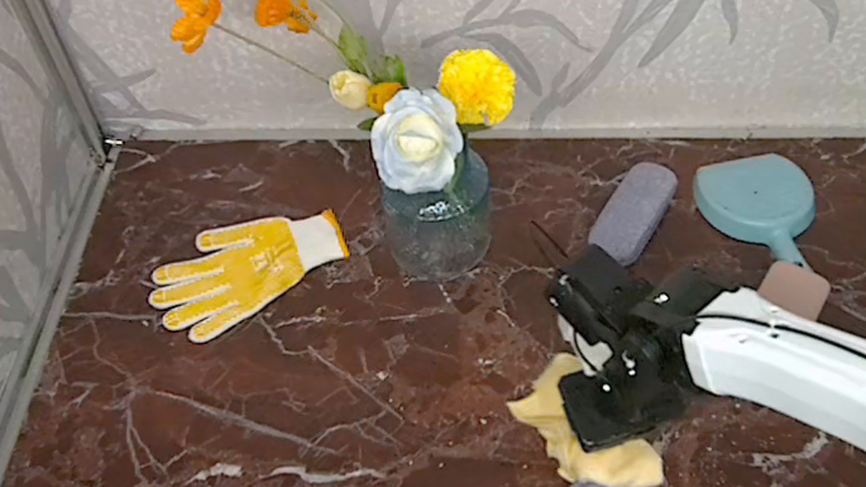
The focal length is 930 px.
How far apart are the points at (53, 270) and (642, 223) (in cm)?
73.1
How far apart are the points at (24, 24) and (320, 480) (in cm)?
63.6
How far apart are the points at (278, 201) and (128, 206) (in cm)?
18.8
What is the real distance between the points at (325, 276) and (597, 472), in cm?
41.8
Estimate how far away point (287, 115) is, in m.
1.250
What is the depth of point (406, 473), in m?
0.939
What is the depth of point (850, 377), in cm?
55.0
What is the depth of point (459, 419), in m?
0.978
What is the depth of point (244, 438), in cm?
96.4
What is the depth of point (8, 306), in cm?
107.2
